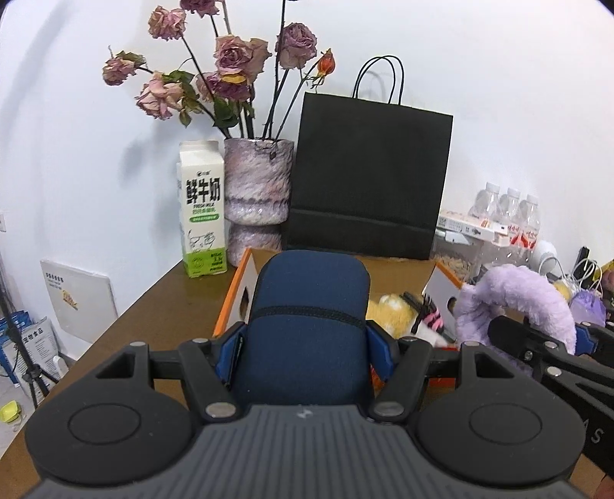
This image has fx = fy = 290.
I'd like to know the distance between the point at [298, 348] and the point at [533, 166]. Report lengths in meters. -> 0.686 m
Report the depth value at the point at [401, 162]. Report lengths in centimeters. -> 42.6 cm
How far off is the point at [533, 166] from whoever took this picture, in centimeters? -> 48.1 cm
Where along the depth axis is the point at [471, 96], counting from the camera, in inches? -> 17.9 in
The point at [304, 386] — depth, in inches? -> 4.2 in
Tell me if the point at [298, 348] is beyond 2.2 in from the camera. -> yes
